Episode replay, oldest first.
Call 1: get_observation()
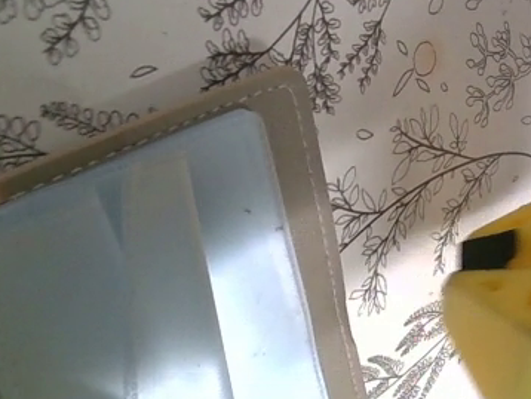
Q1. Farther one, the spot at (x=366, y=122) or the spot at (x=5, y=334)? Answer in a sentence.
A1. Comparing the spot at (x=366, y=122) with the spot at (x=5, y=334), the object at greater depth is the spot at (x=366, y=122).

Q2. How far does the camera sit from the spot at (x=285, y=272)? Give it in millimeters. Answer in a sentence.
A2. The spot at (x=285, y=272) sits 131 millimetres from the camera.

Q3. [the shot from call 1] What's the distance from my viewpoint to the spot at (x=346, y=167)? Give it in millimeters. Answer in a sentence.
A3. The distance from the camera to the spot at (x=346, y=167) is 139 millimetres.

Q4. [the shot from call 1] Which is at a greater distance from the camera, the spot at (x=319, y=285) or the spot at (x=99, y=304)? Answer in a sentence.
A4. Comparing the spot at (x=319, y=285) with the spot at (x=99, y=304), the object at greater depth is the spot at (x=319, y=285).

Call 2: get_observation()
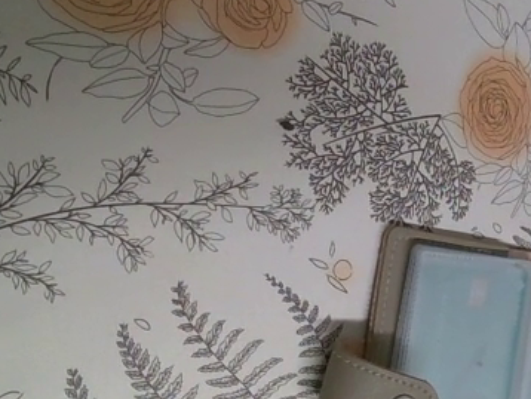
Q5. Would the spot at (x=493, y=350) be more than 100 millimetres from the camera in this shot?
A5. Yes

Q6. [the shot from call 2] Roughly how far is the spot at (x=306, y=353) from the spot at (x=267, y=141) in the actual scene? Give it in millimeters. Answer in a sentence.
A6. The direct distance between the spot at (x=306, y=353) and the spot at (x=267, y=141) works out to 72 millimetres.

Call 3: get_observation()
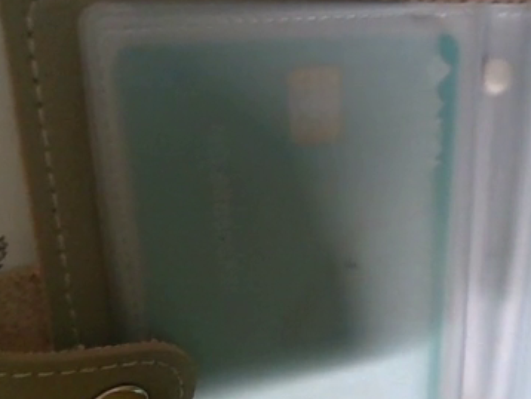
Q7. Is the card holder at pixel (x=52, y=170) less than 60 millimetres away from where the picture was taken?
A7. No

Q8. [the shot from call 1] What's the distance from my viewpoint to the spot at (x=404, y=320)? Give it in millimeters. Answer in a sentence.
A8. The spot at (x=404, y=320) lies at roughly 166 millimetres from the camera.

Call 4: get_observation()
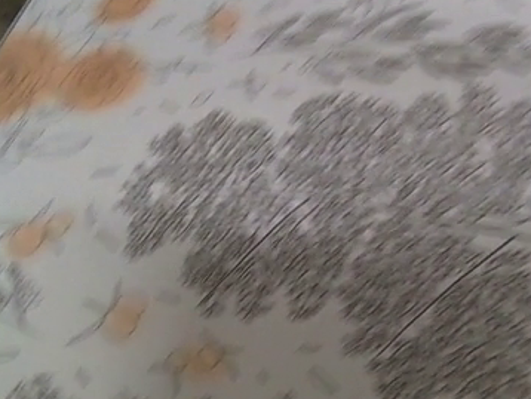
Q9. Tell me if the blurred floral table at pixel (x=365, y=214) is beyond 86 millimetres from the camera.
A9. Yes

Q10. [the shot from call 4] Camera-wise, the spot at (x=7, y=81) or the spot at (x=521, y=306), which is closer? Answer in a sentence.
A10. The nearer to the camera, of the spot at (x=7, y=81) and the spot at (x=521, y=306), is the spot at (x=521, y=306).

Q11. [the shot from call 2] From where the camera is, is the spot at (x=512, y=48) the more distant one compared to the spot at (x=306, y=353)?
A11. Yes

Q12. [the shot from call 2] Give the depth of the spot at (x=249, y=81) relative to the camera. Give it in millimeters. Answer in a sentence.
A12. The camera sees the spot at (x=249, y=81) at a depth of 181 millimetres.

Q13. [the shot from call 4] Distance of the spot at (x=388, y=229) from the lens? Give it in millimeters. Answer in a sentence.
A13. Along the camera's viewing axis, the spot at (x=388, y=229) is 170 millimetres out.

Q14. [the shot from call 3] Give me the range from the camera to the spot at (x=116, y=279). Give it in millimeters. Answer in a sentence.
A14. The distance from the camera to the spot at (x=116, y=279) comes out to 90 millimetres.

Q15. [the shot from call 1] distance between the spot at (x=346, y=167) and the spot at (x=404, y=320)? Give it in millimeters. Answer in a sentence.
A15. The straight-line distance between the spot at (x=346, y=167) and the spot at (x=404, y=320) is 56 millimetres.

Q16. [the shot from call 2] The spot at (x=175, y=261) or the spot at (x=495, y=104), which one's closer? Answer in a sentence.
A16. Of the spot at (x=495, y=104) and the spot at (x=175, y=261), nearest the camera position is the spot at (x=175, y=261).

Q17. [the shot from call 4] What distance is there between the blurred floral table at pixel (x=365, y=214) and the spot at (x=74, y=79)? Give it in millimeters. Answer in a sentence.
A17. Taking depth into account, the blurred floral table at pixel (x=365, y=214) and the spot at (x=74, y=79) are 129 millimetres apart.

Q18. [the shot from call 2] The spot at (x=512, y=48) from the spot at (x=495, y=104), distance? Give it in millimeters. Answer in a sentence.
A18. The real-world distance between the spot at (x=512, y=48) and the spot at (x=495, y=104) is approximately 24 millimetres.

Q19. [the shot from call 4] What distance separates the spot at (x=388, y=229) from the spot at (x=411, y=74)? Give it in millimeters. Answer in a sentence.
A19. As the crow flies, the spot at (x=388, y=229) to the spot at (x=411, y=74) is 59 millimetres.

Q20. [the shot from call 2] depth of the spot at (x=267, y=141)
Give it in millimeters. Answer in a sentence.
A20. The camera sees the spot at (x=267, y=141) at a depth of 184 millimetres.

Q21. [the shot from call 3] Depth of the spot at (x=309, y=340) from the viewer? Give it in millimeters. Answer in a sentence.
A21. Seen from the camera, the spot at (x=309, y=340) lies at a depth of 102 millimetres.

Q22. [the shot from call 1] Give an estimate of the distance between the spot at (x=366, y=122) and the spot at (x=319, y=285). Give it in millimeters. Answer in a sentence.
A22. In the real scene, the spot at (x=366, y=122) and the spot at (x=319, y=285) are separated by 41 millimetres, point to point.

